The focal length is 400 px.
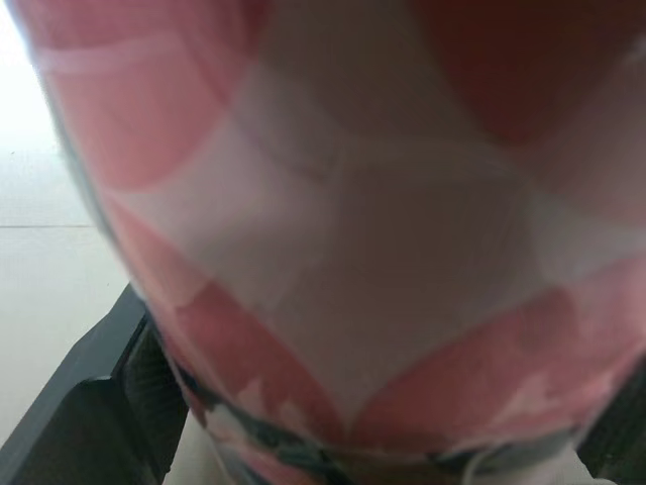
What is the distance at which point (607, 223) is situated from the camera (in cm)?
6.0

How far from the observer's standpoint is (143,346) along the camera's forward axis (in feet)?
0.21

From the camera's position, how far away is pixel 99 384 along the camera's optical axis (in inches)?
2.25

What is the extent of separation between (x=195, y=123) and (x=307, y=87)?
17 mm

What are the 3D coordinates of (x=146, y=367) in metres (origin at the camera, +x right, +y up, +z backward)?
(-0.029, -0.020, -0.064)

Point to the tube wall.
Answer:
(352,253)

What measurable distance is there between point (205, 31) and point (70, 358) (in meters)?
0.05

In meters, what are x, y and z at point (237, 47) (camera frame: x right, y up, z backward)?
(-0.011, 0.026, -0.052)

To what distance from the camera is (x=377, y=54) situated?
5.0cm

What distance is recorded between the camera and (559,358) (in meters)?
0.06

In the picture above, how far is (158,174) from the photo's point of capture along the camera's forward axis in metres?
0.06

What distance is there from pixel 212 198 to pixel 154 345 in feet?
0.09

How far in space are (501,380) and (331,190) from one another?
0.04 m

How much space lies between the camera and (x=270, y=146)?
0.173ft

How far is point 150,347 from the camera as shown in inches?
2.58
